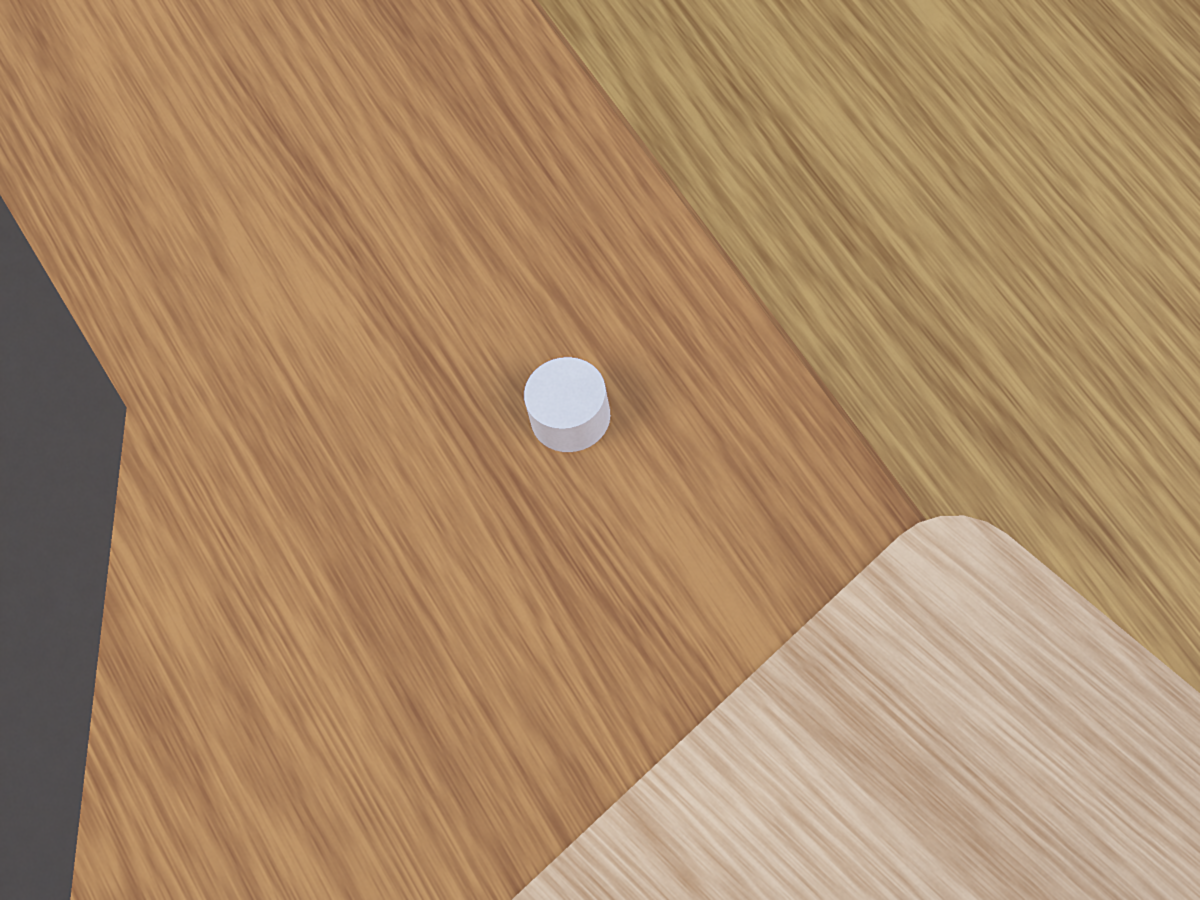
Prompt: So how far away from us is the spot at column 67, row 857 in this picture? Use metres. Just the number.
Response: 0.340

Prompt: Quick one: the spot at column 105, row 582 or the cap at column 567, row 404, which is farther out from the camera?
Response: cap at column 567, row 404

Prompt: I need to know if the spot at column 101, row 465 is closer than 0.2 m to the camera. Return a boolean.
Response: false

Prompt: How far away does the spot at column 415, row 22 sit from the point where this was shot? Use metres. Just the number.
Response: 0.590

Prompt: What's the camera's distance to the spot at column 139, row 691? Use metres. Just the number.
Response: 0.506

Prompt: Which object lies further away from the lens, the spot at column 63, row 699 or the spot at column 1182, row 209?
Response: spot at column 1182, row 209

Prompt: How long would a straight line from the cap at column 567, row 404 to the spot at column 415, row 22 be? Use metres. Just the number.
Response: 0.134

